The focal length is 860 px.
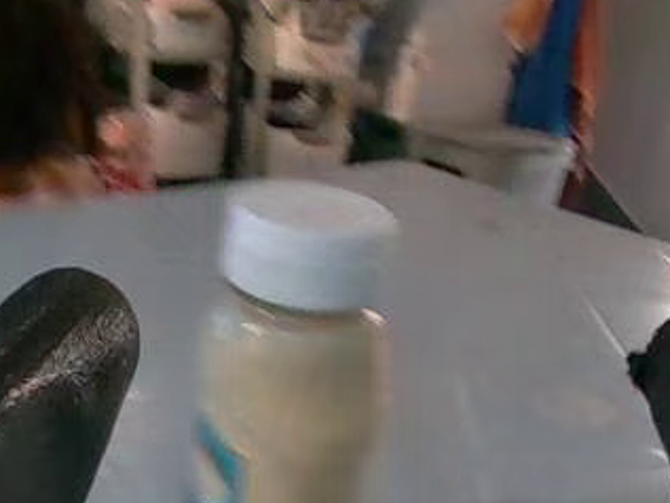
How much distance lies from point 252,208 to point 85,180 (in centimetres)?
79.2

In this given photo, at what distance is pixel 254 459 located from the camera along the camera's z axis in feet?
0.666

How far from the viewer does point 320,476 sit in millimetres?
205

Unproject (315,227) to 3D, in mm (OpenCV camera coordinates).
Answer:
(-4, -5, 190)

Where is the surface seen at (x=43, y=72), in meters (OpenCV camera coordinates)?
(-0.290, -0.176, 0.857)

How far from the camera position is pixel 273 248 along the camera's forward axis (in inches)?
7.41

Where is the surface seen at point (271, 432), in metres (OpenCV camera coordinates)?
(-0.015, 0.043, 0.200)

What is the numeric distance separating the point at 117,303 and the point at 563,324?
47.9cm

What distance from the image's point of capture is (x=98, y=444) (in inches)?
3.63

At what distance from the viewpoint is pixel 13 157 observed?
858 millimetres

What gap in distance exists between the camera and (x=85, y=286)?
97 millimetres

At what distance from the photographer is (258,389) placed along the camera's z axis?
0.649ft

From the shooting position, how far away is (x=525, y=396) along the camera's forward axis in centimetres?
43.8

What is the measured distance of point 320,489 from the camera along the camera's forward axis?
207 mm
